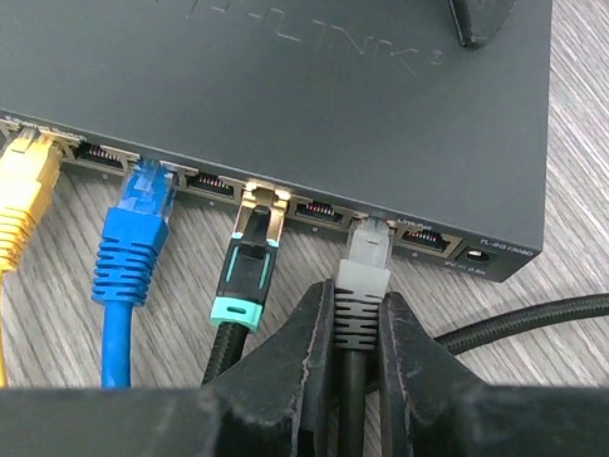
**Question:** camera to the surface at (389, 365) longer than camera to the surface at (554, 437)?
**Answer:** yes

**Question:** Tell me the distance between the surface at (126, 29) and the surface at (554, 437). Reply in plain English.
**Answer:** The estimated distance from the surface at (554, 437) to the surface at (126, 29) is 14.6 centimetres.

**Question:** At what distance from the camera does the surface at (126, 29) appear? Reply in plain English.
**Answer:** From the viewpoint of this photo, the surface at (126, 29) is 14.7 centimetres away.

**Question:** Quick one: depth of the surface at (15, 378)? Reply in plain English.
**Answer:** The distance between the camera and the surface at (15, 378) comes out to 14.1 centimetres.

